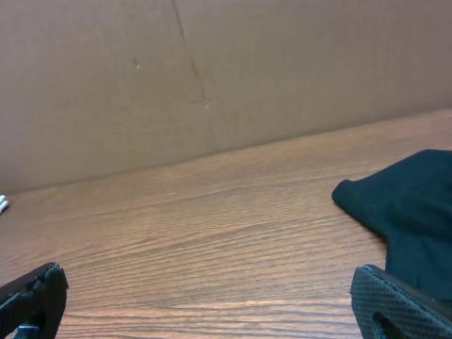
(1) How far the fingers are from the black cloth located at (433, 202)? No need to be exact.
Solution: Approximately 33 centimeters.
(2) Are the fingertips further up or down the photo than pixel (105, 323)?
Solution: Up.
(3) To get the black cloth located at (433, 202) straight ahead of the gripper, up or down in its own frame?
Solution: Down.
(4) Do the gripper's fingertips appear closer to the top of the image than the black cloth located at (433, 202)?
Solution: No.
